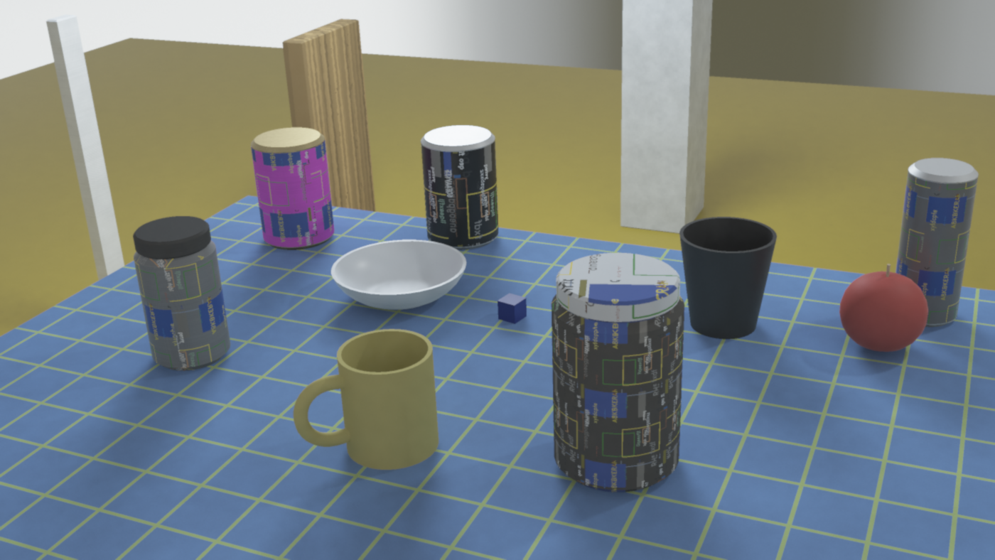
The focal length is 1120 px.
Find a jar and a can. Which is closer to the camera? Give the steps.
Jar: at (617, 371), depth: about 69.6 cm
Can: at (937, 232), depth: about 89.9 cm
Compare the depths: 69.6 < 89.9
Closer: jar
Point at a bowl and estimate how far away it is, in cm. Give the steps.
Location: (399, 273)
Edge pixels: (332, 275), (462, 275)
Size in pixels = 462 - 332 = 130 px
Actual size: about 11.9 cm
Depth = focal length * actual size / size in pixels = 1120 * 11.9 / 130 = 102.5 cm
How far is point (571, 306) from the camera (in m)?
0.698
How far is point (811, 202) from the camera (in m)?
3.726
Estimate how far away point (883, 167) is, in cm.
402.1
